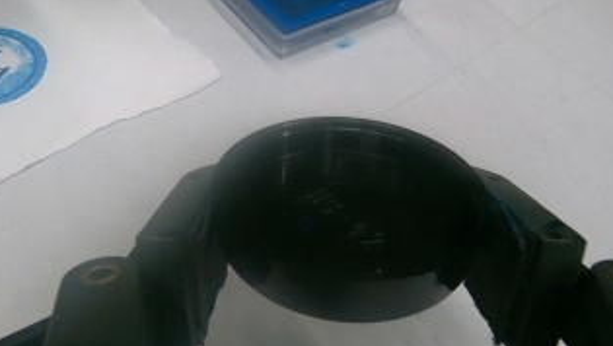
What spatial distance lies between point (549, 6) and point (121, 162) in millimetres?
295

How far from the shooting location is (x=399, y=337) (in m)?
0.14

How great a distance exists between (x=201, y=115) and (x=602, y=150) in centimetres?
20.4

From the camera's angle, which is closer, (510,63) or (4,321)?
(4,321)

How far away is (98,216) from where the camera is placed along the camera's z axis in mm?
146

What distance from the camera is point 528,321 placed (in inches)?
2.80

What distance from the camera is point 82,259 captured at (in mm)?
136

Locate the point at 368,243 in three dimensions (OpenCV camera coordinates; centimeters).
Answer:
(1.2, 1.4, 8.1)

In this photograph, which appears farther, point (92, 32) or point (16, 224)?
point (92, 32)

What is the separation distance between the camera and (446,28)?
0.832ft

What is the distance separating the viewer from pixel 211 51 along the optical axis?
20.1 cm

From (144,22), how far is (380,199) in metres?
0.17

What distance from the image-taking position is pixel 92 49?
0.19m

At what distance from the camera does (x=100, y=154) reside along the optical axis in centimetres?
15.9

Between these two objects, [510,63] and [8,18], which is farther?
[510,63]

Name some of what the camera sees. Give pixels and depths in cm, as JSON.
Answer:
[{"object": "black round cap", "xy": [345, 218], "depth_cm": 8.4}]

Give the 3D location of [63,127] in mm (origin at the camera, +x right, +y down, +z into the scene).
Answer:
(-93, -18, 162)

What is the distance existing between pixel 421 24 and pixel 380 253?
0.671 ft
